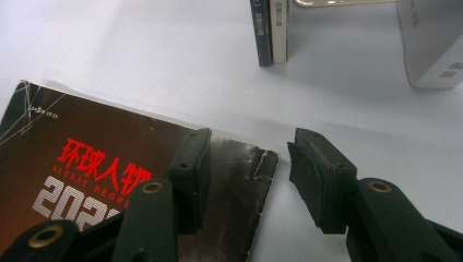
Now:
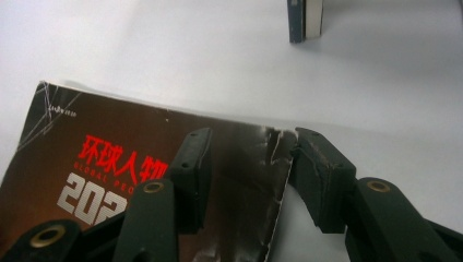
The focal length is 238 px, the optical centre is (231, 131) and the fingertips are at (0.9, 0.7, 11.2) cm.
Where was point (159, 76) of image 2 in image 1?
[140, 85]
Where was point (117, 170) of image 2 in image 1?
[98, 176]
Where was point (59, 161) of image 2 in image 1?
[37, 163]
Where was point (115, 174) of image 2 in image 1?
[96, 179]
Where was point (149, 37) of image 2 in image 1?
[129, 47]
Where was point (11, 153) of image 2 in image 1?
out of view
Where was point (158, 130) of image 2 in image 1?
[142, 138]
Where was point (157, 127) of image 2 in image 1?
[141, 134]
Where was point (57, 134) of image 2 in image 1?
[36, 135]
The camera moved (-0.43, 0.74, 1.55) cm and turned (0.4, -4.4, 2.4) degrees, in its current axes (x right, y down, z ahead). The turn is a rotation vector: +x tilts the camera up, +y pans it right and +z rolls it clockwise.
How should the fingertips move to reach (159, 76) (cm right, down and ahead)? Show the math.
Match in image 1: (140, 85)
Lens distortion: small
Corrected for the turn = (140, 85) rotated by (-0.4, 4.4, -2.4) degrees = (159, 91)
Parallax in y = 91 - 76 = 15 px
Pixels from centre = 91 - 131 = -40 px
Depth = (focal length * move down - pixels from centre * move ahead) / parallax = (238 * 0.74 - (-40) * 1.55) / 15 = (176.12 - (-62)) / 15 = 238.12 / 15 = 15.9 cm
Right of the camera = (x - centre x) * depth / focal length = (159 - 231) * 15.9 / 238 = -4.8 cm
Down from the camera = (y - centre y) * depth / focal length = (76 - 131) * 15.9 / 238 = -3.7 cm
Offset = (right, down, depth) - fingertips = (-4.8, -3.7, 15.9) - (0.9, 0.7, 11.2) = (-5.7, -4.4, 4.7) cm
Would closing now pinch that exact spot? no
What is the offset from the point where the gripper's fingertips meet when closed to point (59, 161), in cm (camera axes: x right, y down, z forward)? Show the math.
Match in image 1: (37, 163)
Lens distortion: small, but the point shifts too little to triangulate reliably
Depth by eye ≈ 16.6 cm
Right of the camera = (x - centre x) * depth / focal length = (59 - 231) * 16.6 / 238 = -12.0 cm
Down from the camera = (y - centre y) * depth / focal length = (161 - 131) * 16.6 / 238 = 2.1 cm
Offset = (right, down, depth) - fingertips = (-12.0, 2.1, 16.6) - (0.9, 0.7, 11.2) = (-12.9, 1.4, 5.4) cm
Would closing now pinch that exact spot? no
